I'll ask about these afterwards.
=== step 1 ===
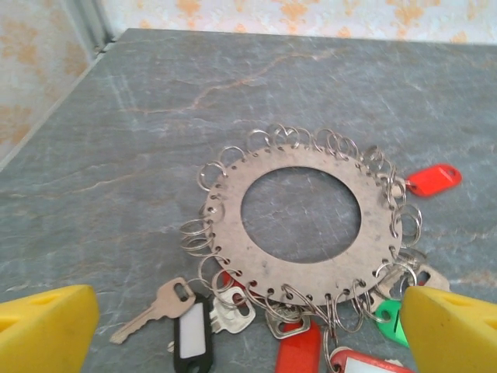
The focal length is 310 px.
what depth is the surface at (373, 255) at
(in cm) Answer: 19.9 centimetres.
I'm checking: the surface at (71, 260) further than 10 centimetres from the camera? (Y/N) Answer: Y.
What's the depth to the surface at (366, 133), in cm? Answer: 27.9 centimetres.
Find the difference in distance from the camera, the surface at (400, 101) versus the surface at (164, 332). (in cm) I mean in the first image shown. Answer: 12.5 centimetres.
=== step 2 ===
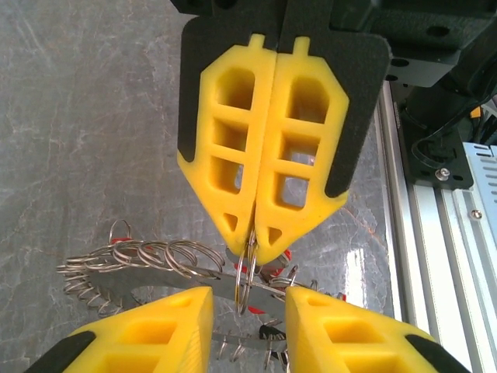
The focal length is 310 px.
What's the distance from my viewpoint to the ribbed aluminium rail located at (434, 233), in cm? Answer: 29.9 centimetres.
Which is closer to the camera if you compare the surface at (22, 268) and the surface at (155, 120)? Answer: The surface at (22, 268).
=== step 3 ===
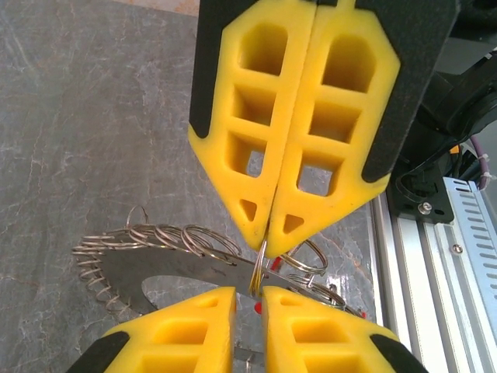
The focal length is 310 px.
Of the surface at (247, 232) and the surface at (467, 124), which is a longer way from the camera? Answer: The surface at (467, 124).
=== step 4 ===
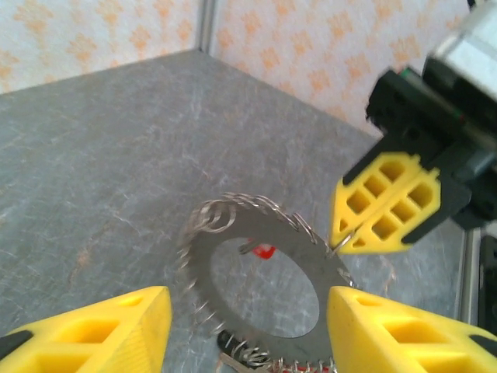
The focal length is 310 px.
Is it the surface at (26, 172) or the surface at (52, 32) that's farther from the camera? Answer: The surface at (52, 32).
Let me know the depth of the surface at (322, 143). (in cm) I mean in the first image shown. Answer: 27.3 centimetres.
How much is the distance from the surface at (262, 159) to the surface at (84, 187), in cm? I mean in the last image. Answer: 26.4 centimetres.
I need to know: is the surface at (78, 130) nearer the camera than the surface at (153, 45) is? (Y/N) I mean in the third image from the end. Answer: Y.
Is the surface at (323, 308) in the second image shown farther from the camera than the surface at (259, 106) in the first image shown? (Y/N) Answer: N.
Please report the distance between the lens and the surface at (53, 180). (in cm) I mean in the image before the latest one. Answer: 31.1 centimetres.
